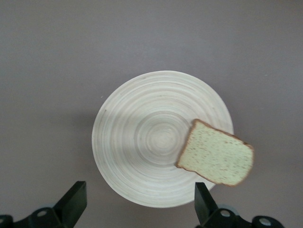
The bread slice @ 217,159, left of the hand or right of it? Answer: Right, no doubt.
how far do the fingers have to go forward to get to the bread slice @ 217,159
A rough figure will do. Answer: Roughly 0.22 metres.
